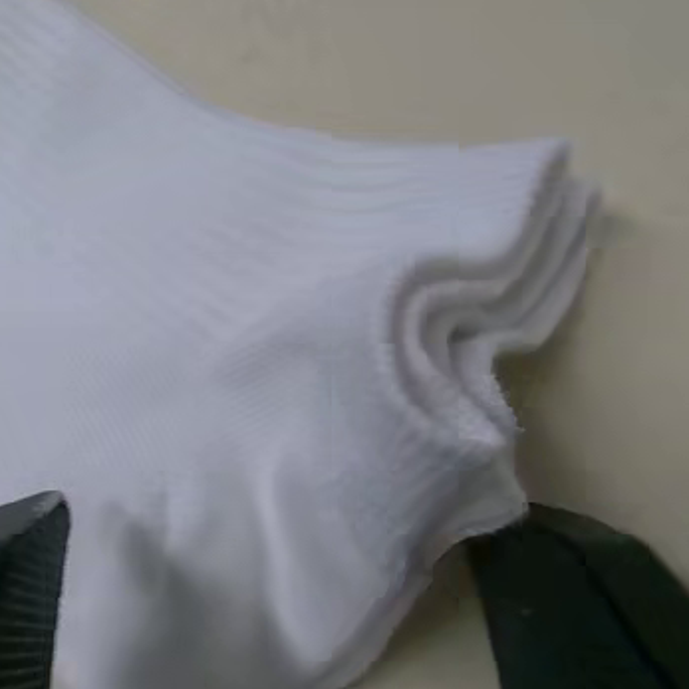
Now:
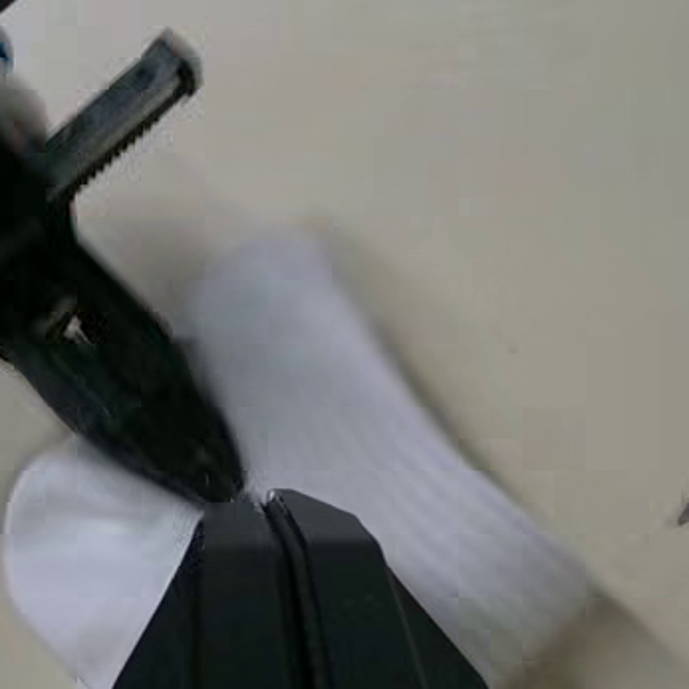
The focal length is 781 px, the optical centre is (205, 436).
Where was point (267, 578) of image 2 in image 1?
on the gripper
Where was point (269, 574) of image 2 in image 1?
on the gripper
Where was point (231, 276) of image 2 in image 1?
out of view
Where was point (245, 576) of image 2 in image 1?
on the gripper
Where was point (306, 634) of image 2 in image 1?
on the gripper
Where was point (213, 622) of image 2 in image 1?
on the gripper
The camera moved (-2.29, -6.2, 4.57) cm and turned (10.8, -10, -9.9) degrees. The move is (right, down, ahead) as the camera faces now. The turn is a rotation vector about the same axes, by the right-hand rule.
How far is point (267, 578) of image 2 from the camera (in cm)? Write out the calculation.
Same point in image 1: it moves with the camera, so can't triangulate
Depth by eye ≈ 7.0 cm
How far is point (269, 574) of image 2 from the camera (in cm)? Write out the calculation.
Same point in image 1: it moves with the camera, so can't triangulate
Depth by eye ≈ 7.1 cm
